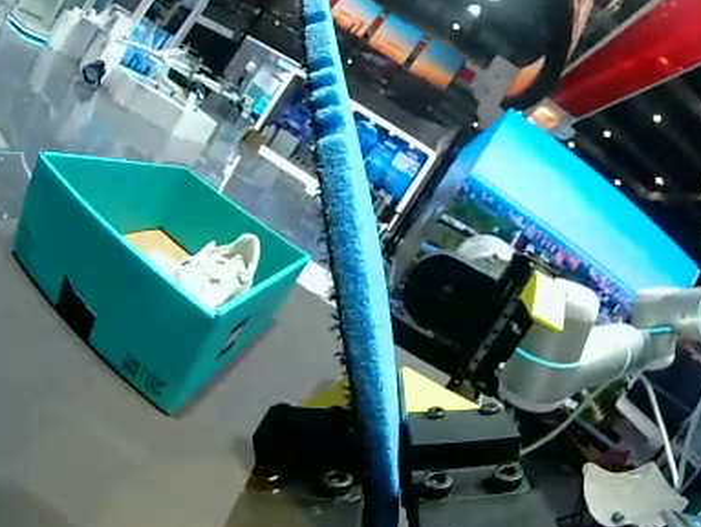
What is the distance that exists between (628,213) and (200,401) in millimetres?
2586

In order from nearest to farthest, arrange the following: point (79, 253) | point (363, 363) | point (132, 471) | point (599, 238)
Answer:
point (363, 363) → point (132, 471) → point (79, 253) → point (599, 238)

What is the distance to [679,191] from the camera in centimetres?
532.5

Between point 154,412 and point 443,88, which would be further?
point 443,88

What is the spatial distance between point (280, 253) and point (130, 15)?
5.451m

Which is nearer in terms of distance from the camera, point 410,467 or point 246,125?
point 410,467

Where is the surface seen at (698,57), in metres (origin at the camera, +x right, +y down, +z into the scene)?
(3.731, -2.208, 2.467)

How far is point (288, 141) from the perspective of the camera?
251.49 inches

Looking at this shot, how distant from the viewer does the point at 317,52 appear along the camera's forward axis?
0.214 feet

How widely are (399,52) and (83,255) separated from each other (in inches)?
269.07

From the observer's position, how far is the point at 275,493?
0.067 metres

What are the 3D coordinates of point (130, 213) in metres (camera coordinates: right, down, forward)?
(-0.372, -0.075, 0.573)

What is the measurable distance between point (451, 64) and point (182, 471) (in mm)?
6988

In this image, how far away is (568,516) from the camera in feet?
5.414

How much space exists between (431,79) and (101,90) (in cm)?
542.5

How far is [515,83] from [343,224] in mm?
7034

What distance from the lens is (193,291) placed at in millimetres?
443

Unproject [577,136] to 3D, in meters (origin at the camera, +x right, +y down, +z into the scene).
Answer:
(4.069, -2.277, 5.868)

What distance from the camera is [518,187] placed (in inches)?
82.11

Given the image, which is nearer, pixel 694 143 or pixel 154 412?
pixel 154 412

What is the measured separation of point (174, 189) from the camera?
26.55 inches

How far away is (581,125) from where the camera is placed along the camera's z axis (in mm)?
5781

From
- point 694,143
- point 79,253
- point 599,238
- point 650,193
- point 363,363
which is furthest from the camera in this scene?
point 650,193
